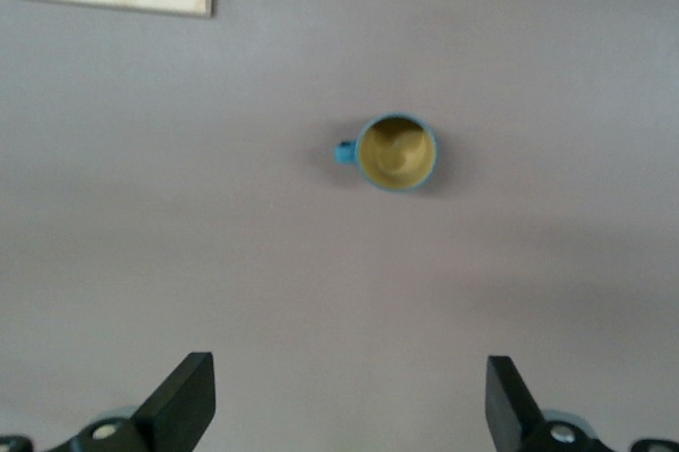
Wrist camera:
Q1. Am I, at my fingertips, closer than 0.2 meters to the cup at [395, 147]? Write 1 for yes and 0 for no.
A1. 0

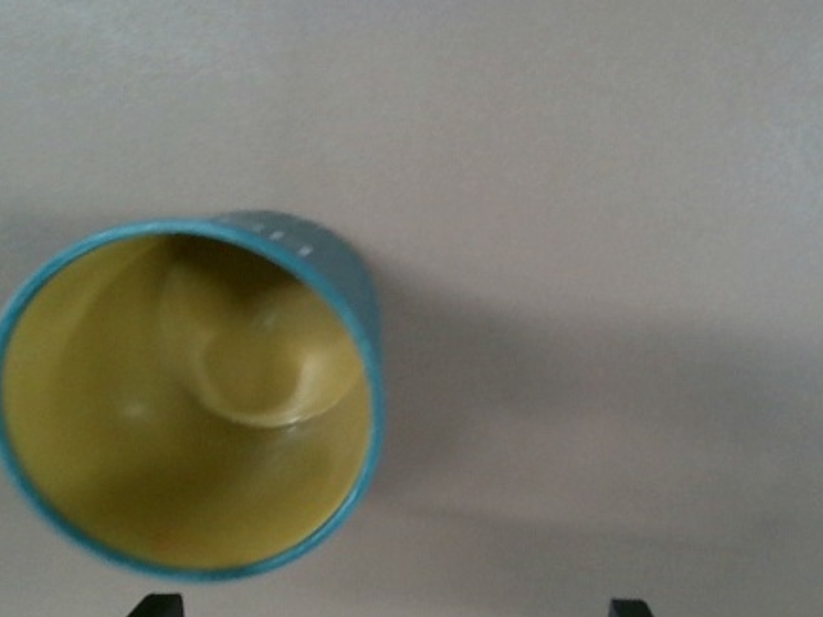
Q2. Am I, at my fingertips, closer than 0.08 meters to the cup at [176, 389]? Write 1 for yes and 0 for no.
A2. 0

